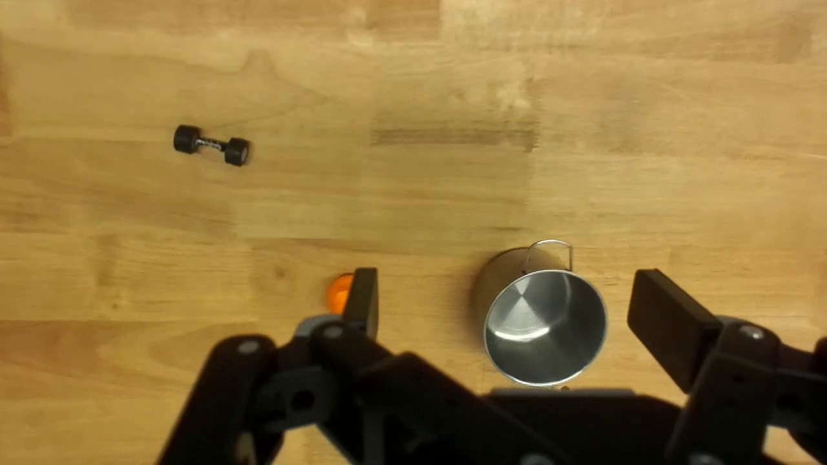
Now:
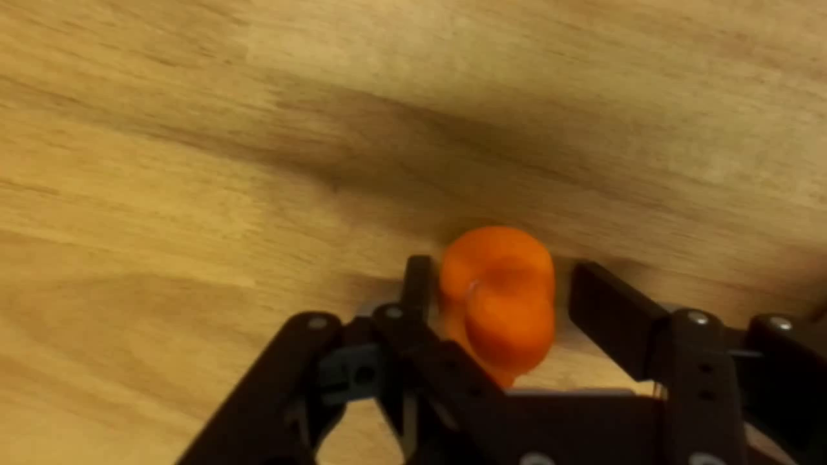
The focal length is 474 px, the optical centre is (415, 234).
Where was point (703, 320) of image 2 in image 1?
on the gripper
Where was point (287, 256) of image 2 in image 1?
[275, 306]
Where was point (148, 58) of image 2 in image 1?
[205, 246]
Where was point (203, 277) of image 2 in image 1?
[243, 323]
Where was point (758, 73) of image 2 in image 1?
[425, 203]
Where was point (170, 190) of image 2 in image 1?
[223, 292]
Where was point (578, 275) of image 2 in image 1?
moved
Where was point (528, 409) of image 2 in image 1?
on the gripper
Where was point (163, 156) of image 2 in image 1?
[217, 280]
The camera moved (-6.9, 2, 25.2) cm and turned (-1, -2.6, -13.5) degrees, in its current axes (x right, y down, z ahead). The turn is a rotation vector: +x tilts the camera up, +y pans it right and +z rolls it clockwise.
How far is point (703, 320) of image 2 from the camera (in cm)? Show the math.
Same point in image 1: it moves with the camera, so can't triangulate
Depth ≈ 12.0 cm
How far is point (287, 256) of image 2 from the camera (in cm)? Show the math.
Same point in image 1: (275, 306)
Lens distortion: small
Without the rotation = (275, 306) rotated by (1, 2.6, 13.5) degrees = (286, 265)
Disparity in y = 265 - 256 = 9 px, too small to triangulate
Depth ≈ 16.7 cm
